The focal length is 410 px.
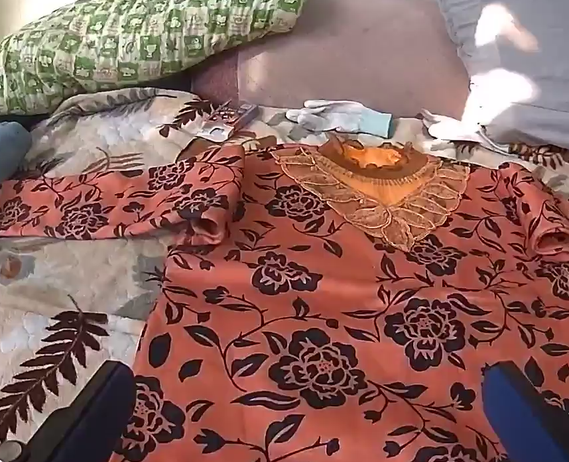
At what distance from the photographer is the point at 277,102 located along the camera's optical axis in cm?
70.5

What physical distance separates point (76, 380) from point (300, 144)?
0.43m

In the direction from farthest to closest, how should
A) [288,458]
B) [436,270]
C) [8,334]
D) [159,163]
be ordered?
[159,163] > [436,270] > [8,334] > [288,458]

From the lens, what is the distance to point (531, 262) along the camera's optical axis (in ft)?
1.38

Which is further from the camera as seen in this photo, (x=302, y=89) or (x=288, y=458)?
(x=302, y=89)

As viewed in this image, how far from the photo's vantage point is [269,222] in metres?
0.46

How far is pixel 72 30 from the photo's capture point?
1.913 feet

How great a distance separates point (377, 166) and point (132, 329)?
391mm

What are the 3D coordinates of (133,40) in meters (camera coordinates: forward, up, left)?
(0.592, 0.319, 0.254)

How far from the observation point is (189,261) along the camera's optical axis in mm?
388

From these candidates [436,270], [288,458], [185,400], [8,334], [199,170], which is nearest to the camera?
[288,458]

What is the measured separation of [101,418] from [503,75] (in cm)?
67.9

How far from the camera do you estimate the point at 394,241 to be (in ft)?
1.46

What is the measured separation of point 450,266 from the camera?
403 millimetres

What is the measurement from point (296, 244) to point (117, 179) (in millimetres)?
267

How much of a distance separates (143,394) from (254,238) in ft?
0.69

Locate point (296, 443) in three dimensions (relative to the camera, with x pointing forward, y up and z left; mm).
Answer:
(257, -148, -7)

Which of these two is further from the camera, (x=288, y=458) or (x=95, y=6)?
(x=95, y=6)

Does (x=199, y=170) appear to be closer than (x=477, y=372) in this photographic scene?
No

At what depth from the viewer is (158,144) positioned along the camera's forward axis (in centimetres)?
60.1

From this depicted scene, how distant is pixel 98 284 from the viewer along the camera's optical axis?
15.10 inches

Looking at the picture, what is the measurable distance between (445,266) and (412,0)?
62.7 centimetres

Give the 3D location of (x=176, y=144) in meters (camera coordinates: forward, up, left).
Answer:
(0.598, 0.133, 0.166)
